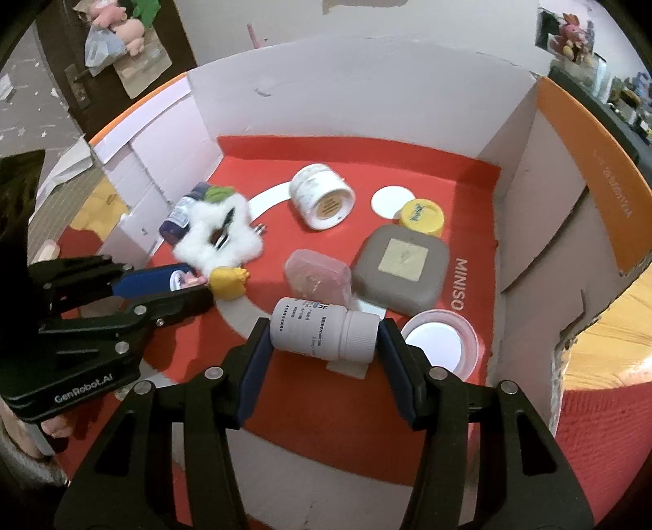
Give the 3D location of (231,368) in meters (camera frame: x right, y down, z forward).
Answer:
(-0.033, 0.038, 0.078)

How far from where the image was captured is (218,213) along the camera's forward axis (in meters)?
0.162

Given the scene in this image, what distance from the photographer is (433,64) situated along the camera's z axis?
0.107 metres

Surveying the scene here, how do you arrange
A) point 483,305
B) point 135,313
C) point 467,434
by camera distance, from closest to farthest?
point 467,434 → point 135,313 → point 483,305

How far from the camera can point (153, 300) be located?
4.29 inches

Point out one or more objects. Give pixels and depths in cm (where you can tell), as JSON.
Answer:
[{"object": "white jar", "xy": [322, 196], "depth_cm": 14.3}, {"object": "clear pink case", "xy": [318, 277]}, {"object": "grey square case", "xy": [401, 271], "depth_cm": 12.3}, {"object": "yellow-lidded jar", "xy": [422, 216], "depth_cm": 14.6}, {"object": "white pill bottle", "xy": [314, 326], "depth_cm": 10.4}, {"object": "pink-rimmed lid", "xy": [440, 343], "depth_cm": 11.3}]

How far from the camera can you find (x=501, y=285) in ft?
0.412

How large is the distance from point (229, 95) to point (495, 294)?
0.825 ft

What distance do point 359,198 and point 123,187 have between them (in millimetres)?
187

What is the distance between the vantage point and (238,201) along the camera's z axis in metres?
0.164

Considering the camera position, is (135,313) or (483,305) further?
(483,305)

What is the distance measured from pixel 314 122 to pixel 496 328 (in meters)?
0.193

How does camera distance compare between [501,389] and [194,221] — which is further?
[194,221]

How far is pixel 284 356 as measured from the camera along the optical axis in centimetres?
12.6

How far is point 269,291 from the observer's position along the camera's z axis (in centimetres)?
15.1

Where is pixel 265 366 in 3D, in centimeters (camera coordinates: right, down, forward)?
(-2.5, 4.5, 9.7)

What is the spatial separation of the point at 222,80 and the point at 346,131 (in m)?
0.118

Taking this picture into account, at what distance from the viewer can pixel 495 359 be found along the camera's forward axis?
105 millimetres
